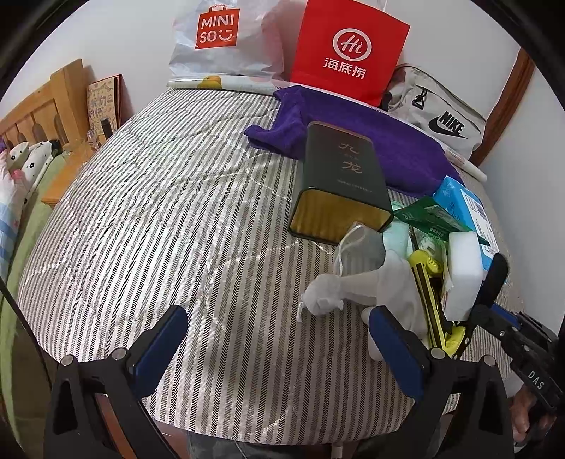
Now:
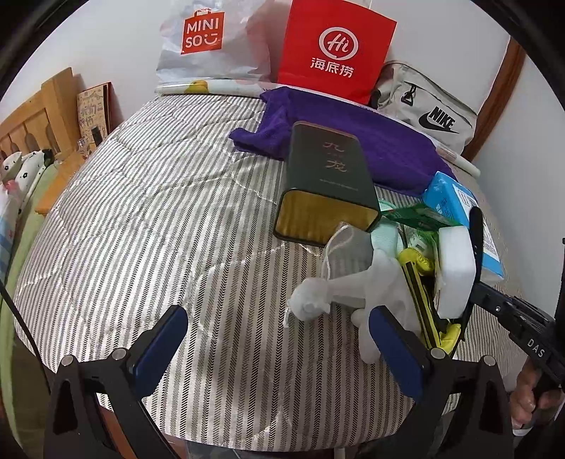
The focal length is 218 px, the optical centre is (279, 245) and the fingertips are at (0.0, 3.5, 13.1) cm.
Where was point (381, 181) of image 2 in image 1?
[392, 184]
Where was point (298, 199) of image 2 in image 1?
[313, 198]
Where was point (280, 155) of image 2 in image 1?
[295, 154]
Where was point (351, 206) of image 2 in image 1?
[365, 207]
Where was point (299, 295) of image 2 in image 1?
[313, 291]
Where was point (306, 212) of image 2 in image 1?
[320, 211]
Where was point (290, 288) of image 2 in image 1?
[303, 284]
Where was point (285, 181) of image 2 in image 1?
[302, 180]
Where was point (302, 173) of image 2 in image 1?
[319, 173]
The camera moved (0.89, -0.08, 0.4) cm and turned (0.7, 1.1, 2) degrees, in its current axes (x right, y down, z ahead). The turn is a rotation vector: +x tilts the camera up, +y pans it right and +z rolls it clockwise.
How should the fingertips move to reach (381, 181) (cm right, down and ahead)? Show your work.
Same point in image 1: (392, 184)
Lens distortion: too large to triangulate
Depth by eye: about 26.4 cm
Right of the camera: about 14.0 cm
Down from the camera: about -8.7 cm
From the fingertips = (right, down, depth) - fingertips = (14.0, -8.7, 26.4) - (0.0, 3.5, 13.1) = (14.0, -12.2, 13.3) cm
Between the fingers? no
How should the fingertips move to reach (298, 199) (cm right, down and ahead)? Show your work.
Same point in image 1: (313, 198)
Lens distortion: small
Corrected for the turn = (313, 198) rotated by (-0.7, -1.1, -2) degrees = (307, 200)
Parallax in x = 307 - 298 = 9 px, too small to triangulate
Depth by eye: about 15.4 cm
Right of the camera = (x - centre x) * depth / focal length = (298 - 279) * 15.4 / 218 = 1.3 cm
Down from the camera = (y - centre y) * depth / focal length = (199 - 245) * 15.4 / 218 = -3.2 cm
From the fingertips = (right, down, depth) - fingertips = (1.3, -3.2, 15.4) - (0.0, 3.5, 13.1) = (1.3, -6.7, 2.3) cm
Between the fingers? no
